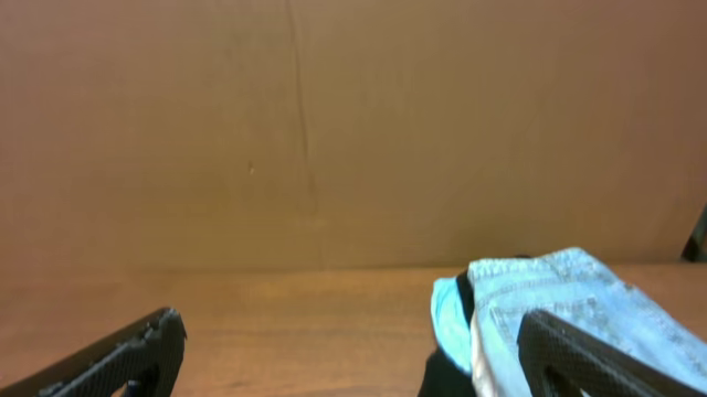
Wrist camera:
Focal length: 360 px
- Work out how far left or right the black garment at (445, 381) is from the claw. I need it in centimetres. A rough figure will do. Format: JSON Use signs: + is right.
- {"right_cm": 12}
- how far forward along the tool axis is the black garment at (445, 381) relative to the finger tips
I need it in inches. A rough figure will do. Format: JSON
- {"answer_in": 9}
